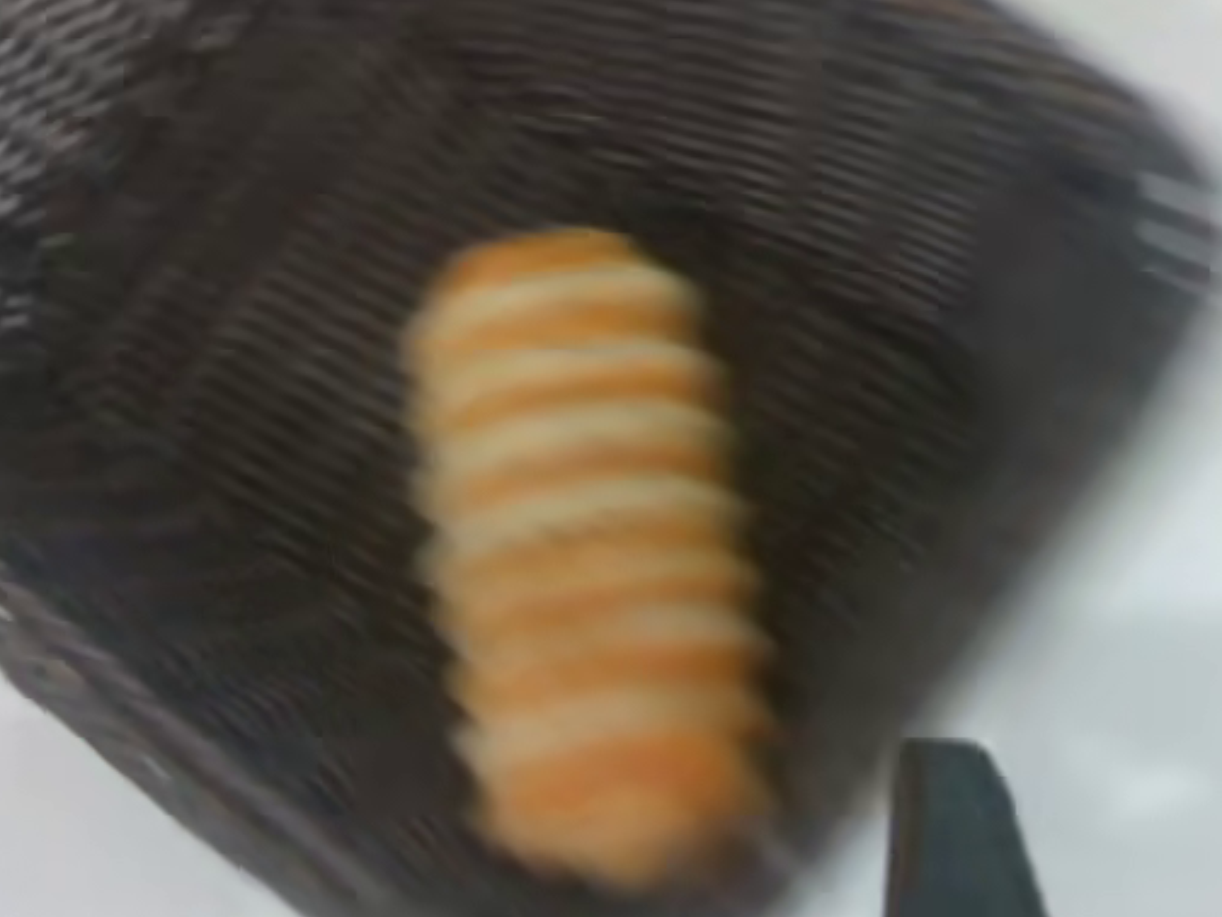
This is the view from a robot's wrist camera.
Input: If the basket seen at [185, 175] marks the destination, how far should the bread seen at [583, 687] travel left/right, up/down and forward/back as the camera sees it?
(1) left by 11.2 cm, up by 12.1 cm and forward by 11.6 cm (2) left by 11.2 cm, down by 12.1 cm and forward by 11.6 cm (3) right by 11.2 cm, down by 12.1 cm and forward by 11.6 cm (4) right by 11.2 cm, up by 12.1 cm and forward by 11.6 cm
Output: (1)
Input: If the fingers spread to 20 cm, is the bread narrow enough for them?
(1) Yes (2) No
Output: (1)
